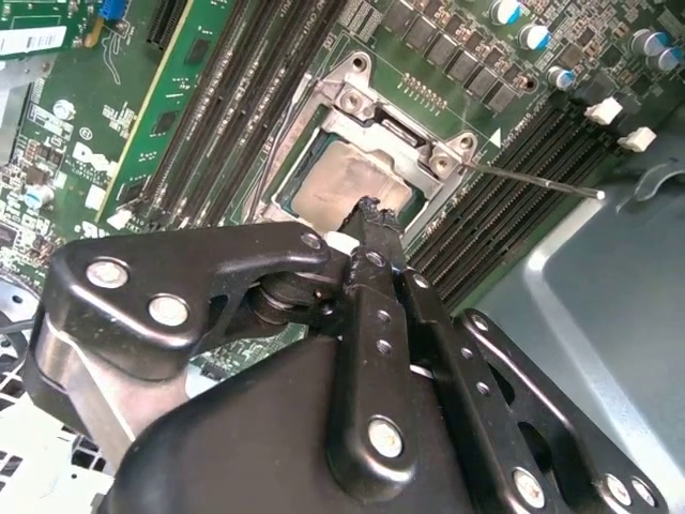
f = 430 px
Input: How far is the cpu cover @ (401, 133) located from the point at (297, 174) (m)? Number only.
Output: 0.048
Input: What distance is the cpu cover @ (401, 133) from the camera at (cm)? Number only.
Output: 17.6
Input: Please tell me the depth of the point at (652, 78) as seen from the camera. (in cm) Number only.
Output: 16.7
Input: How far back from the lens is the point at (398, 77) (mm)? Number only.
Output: 168
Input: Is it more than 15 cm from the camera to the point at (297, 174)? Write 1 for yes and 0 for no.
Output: 1
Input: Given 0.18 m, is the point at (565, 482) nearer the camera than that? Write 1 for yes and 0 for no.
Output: 1
